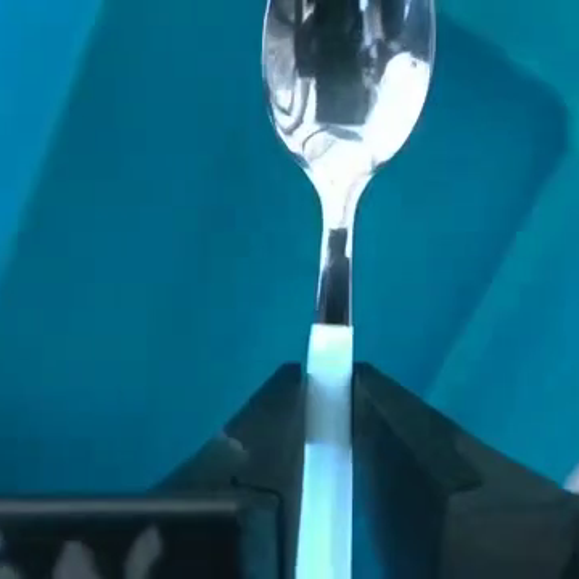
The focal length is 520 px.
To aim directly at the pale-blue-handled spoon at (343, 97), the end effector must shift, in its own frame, up.
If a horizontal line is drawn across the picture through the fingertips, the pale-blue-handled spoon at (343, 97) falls above it.
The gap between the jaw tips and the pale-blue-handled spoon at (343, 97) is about 59 millimetres.
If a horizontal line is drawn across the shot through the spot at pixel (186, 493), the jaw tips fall above it.
